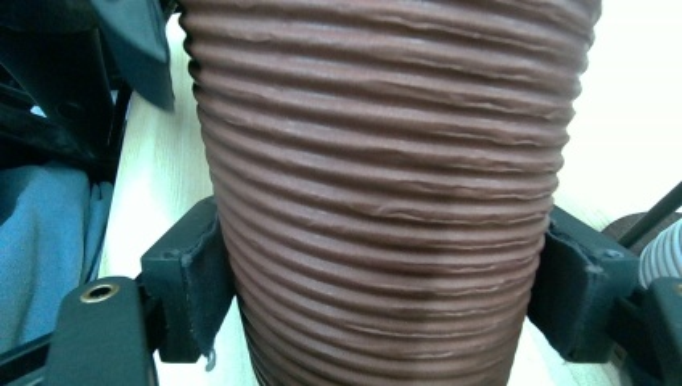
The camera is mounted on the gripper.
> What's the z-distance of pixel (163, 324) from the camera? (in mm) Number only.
66
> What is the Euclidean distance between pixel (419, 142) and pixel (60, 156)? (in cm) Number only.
32.9
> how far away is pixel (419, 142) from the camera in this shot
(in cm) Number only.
4.7
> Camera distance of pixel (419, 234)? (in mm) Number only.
51
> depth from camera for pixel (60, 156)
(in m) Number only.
0.277
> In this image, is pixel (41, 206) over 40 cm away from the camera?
no
